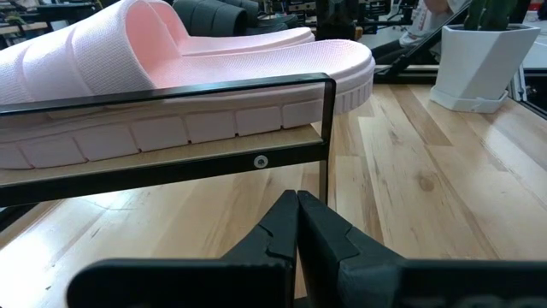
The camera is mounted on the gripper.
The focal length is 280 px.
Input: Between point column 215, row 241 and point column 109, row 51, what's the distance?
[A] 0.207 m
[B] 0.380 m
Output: A
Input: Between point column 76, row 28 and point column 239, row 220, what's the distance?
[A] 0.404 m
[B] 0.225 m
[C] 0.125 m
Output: B
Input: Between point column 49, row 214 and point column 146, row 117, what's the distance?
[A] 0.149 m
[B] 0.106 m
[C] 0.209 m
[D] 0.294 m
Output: D
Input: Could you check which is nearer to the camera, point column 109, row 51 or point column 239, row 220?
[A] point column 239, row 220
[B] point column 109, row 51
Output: B
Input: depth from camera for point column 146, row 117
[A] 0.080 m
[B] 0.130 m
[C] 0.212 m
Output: B
